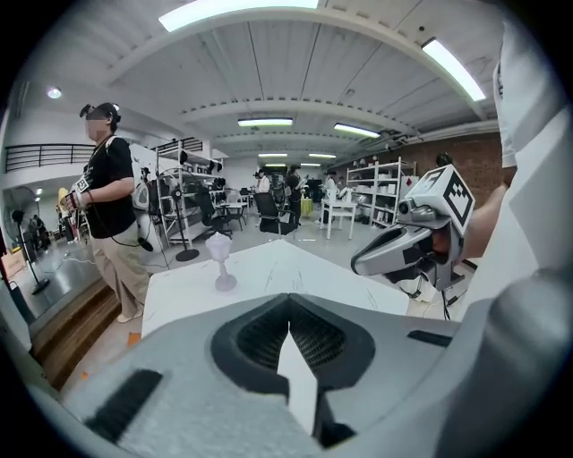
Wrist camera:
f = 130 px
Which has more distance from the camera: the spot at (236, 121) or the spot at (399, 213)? That's the spot at (236, 121).
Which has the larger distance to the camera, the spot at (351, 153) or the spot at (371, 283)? Looks like the spot at (351, 153).
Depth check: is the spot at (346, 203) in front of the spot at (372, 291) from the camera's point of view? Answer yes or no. No
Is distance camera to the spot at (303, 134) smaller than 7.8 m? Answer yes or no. Yes
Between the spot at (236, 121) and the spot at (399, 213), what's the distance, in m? About 4.19 m.
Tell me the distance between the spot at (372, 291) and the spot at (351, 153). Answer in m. Close to 6.06 m.
